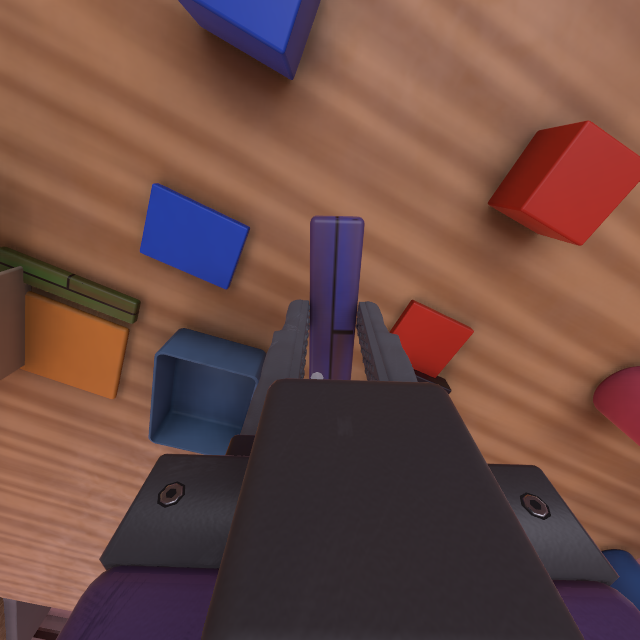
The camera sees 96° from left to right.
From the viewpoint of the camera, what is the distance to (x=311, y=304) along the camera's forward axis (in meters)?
0.166

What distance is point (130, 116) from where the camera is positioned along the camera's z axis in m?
0.226

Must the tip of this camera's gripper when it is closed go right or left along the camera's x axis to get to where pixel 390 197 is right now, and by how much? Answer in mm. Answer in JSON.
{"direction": "right", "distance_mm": 53}

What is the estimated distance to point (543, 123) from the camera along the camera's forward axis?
223 millimetres

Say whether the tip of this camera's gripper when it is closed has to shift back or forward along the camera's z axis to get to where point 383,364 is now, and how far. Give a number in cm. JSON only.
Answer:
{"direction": "back", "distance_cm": 5.9}

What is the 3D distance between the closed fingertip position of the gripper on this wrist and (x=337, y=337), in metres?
0.016

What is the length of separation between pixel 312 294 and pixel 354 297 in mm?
24

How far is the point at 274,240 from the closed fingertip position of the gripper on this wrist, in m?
0.131

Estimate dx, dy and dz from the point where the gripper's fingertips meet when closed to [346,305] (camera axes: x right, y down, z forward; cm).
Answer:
(0.7, -0.5, -0.4)

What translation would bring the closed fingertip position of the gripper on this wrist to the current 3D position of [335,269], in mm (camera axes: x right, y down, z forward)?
(1, -24, -13)

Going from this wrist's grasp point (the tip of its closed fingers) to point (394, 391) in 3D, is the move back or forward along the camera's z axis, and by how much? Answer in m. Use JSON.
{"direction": "back", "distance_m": 0.121}

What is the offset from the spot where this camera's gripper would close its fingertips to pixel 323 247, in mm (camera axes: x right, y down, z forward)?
(-6, -34, -18)

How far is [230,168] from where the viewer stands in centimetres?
24.1

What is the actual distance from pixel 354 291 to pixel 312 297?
0.024 m

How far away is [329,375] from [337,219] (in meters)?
0.097

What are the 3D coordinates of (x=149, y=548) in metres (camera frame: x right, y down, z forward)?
(-0.027, 0.036, 0.046)

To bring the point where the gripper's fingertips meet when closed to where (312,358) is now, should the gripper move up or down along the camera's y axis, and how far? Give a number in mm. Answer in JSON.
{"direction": "down", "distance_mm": 28}

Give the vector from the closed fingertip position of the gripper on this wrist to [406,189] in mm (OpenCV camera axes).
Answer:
(66, -108, 77)

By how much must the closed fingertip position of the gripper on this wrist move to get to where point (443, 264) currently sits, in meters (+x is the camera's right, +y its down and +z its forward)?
(0.110, -0.049, 0.106)

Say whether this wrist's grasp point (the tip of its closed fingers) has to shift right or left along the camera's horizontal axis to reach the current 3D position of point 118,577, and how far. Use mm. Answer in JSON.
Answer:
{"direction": "left", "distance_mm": 37}
